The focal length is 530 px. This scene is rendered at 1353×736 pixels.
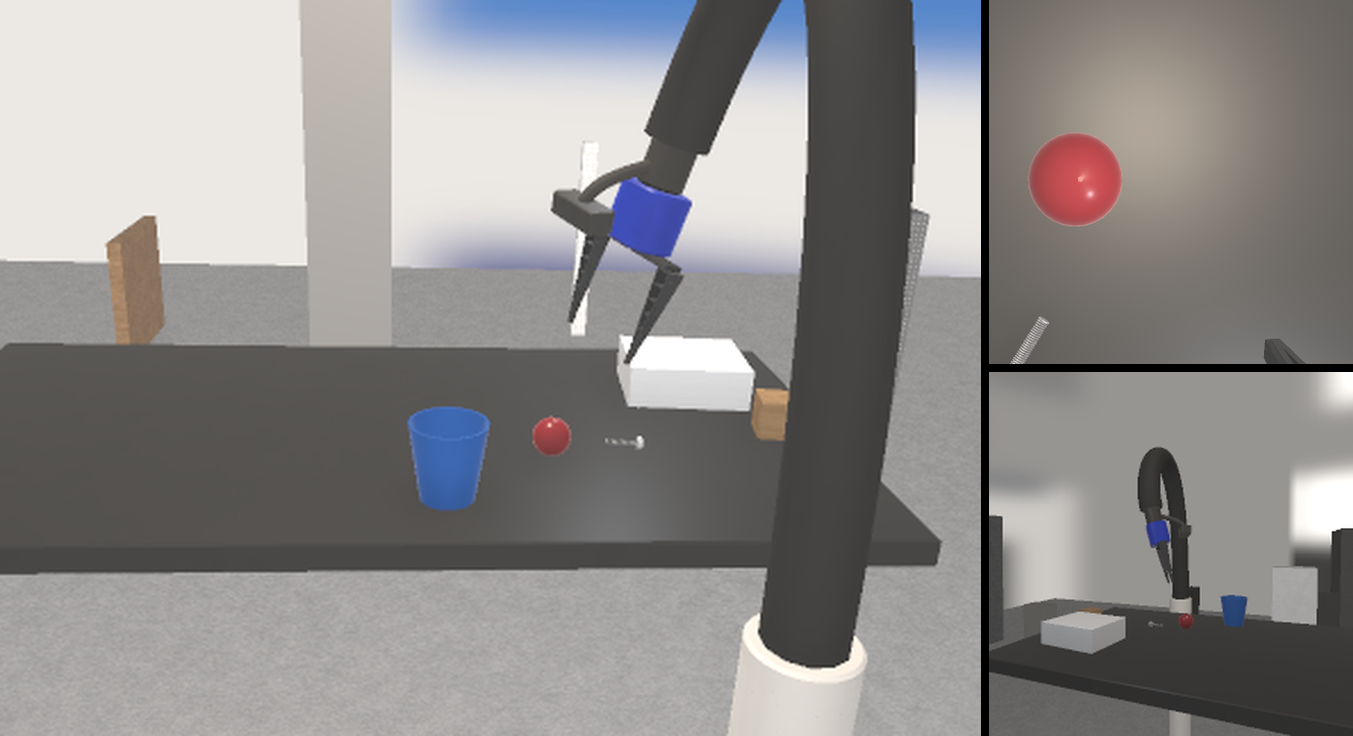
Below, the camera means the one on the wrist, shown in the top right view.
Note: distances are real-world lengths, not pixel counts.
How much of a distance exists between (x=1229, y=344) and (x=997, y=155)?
15.3 centimetres

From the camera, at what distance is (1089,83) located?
0.261 metres

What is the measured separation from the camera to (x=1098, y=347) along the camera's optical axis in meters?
0.262

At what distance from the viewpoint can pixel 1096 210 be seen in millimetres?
225

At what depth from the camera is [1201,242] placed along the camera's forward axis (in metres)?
0.277

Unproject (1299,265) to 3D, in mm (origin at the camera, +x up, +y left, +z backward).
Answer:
(-45, -68, -292)

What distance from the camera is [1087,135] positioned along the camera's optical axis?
23.1 cm

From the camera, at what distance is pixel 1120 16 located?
0.265 metres

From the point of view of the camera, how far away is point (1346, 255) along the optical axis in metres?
0.300

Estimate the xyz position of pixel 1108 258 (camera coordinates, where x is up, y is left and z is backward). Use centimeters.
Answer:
(-3.8, 3.1, -26.4)

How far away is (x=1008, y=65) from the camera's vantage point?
0.250 metres

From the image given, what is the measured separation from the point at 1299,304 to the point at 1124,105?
142mm

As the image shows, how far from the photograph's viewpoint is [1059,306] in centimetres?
25.7

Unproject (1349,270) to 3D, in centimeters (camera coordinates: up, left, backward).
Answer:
(-4.8, -9.7, -30.0)
